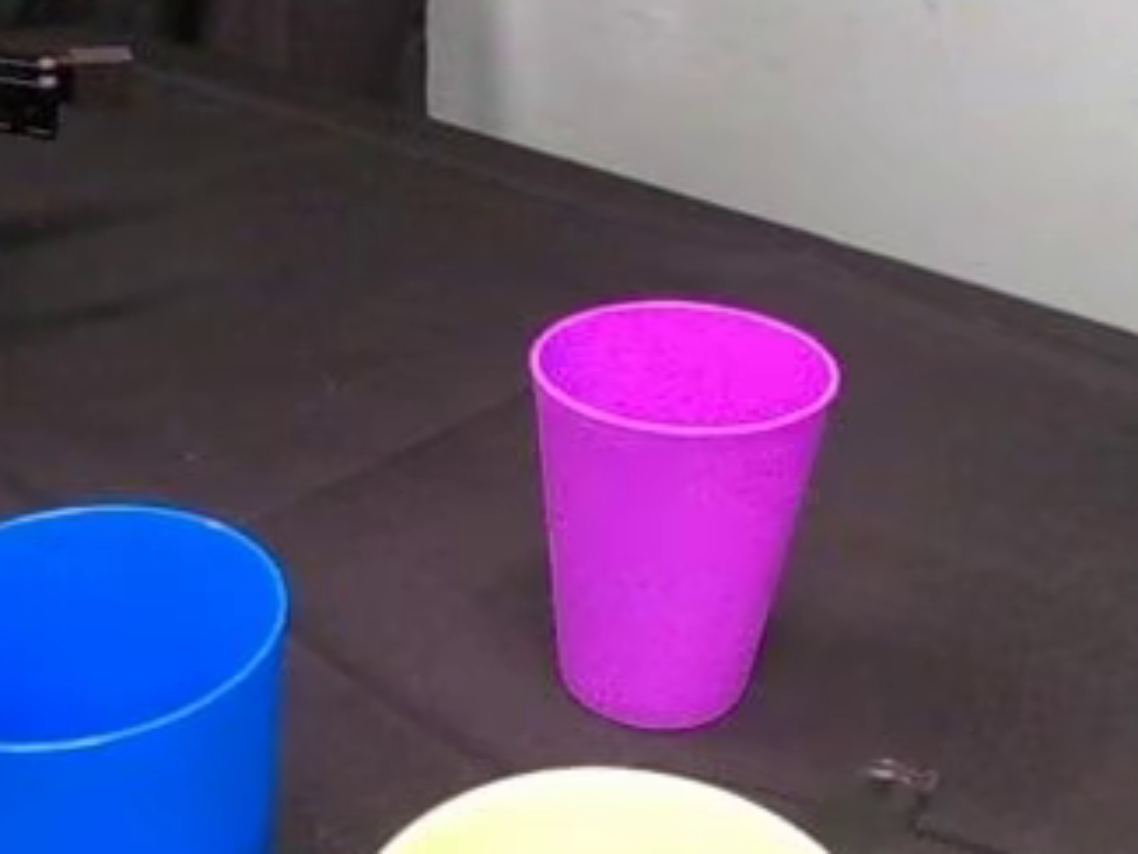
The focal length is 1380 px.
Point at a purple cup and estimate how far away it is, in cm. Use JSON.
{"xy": [649, 463], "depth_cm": 26.3}
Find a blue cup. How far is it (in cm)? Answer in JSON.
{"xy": [64, 673], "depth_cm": 24.5}
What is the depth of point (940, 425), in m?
0.44
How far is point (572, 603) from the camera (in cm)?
30.1
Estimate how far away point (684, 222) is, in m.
0.59
